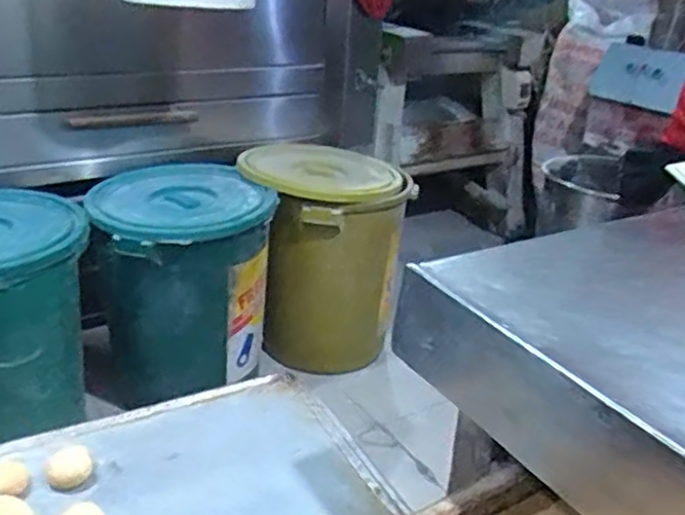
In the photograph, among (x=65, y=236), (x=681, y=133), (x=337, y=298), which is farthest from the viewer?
(x=337, y=298)

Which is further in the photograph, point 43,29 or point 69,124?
point 69,124

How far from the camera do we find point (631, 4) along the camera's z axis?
5.318 ft

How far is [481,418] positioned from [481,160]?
79.62 inches

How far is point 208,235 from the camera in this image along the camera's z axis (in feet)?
4.932

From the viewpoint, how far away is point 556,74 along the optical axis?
2.111 m

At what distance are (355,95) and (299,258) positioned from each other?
0.567 meters

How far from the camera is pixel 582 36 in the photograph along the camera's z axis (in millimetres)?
1899

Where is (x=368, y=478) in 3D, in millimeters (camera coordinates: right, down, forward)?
(28, 247, 766)

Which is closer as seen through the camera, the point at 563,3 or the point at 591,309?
the point at 591,309

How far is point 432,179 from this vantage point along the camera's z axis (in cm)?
285.7

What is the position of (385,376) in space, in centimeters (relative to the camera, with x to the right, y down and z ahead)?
(11.3, 31.2, 179.5)

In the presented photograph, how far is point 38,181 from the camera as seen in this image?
1524 millimetres

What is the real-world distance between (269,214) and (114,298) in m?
0.436

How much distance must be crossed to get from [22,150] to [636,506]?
55.55 inches

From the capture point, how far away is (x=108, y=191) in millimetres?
1553

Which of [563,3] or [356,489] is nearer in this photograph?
[356,489]

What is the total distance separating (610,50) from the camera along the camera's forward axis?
5.814 ft

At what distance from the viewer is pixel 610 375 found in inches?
21.36

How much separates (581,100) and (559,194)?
30.1 centimetres

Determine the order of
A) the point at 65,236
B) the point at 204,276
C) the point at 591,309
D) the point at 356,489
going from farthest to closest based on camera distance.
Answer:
the point at 204,276, the point at 65,236, the point at 356,489, the point at 591,309

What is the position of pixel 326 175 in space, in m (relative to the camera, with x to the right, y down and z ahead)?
(-0.043, -0.214, 1.767)

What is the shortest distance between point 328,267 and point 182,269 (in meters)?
0.361
